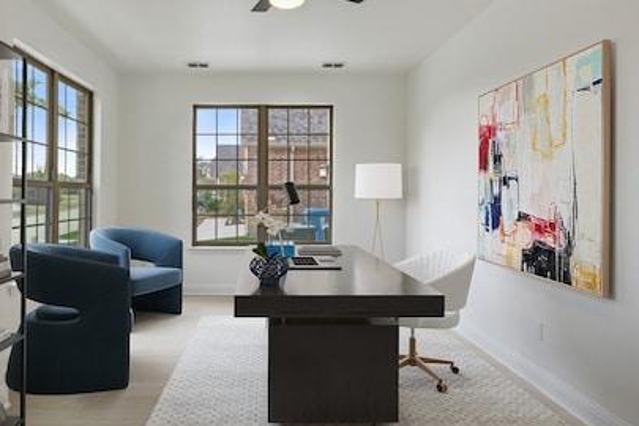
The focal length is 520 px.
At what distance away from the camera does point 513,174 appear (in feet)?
11.8

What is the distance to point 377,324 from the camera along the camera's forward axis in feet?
8.54

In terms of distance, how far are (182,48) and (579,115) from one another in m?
3.49

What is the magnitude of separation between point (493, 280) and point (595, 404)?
126 centimetres

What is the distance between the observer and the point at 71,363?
9.77ft

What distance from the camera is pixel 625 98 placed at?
2619mm

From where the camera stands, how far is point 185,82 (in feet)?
19.6

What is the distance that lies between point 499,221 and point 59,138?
146 inches

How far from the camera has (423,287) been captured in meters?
2.37

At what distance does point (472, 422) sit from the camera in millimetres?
2816

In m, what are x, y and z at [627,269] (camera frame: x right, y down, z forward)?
(1.42, 0.26, 2.63)

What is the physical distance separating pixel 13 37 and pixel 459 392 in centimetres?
371

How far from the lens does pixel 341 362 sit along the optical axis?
2587 mm

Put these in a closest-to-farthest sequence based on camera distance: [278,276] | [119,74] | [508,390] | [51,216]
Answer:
1. [278,276]
2. [508,390]
3. [51,216]
4. [119,74]

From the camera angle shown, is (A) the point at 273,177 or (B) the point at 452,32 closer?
(B) the point at 452,32

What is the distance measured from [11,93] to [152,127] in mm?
3840

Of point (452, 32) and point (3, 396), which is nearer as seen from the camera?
point (3, 396)

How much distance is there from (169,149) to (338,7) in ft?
9.63

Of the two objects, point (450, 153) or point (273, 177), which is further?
point (273, 177)

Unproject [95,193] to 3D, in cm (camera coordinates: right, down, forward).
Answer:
(-237, -21, 528)

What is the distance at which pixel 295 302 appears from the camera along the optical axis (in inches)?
82.6

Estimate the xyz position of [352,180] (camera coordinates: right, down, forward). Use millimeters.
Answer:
(372, -389, 6288)

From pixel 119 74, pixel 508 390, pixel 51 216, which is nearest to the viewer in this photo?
pixel 508 390
